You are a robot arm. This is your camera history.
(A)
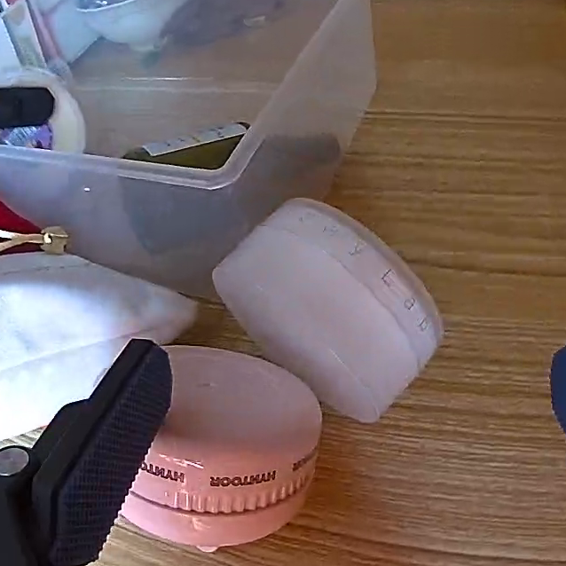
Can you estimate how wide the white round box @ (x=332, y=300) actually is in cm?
5.9 cm
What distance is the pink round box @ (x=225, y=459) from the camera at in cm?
11.3 cm
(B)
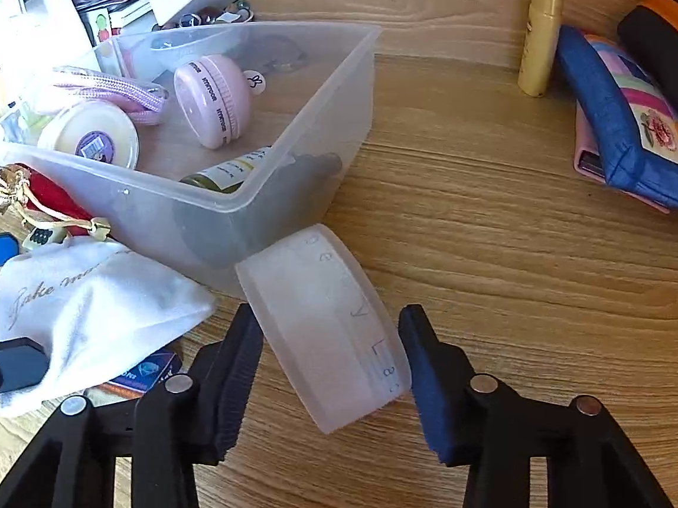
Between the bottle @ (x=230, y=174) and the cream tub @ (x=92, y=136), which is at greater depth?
the cream tub
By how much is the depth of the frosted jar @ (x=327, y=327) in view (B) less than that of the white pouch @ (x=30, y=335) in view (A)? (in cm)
5.5 cm
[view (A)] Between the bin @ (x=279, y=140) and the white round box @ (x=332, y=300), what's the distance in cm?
6.4 cm
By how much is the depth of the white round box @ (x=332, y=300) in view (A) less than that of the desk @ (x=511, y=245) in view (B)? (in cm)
3.9 cm
